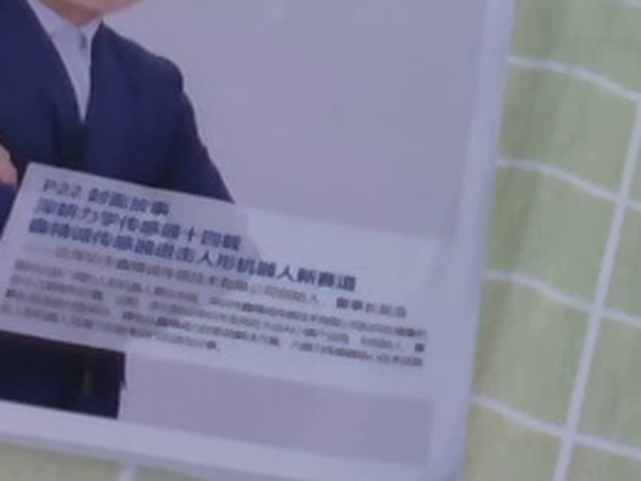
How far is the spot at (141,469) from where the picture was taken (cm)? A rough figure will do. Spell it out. Thirty-four centimetres
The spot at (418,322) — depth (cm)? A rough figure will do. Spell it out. Thirty-seven centimetres
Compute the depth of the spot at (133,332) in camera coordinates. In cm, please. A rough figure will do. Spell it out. Thirty-six centimetres
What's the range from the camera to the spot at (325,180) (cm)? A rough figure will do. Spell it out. Thirty-nine centimetres
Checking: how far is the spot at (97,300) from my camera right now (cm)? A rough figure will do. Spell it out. Thirty-six centimetres
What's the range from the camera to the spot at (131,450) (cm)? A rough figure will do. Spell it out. Thirty-four centimetres
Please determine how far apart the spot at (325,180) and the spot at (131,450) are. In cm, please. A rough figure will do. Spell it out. Nine centimetres
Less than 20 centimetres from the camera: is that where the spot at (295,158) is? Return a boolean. False
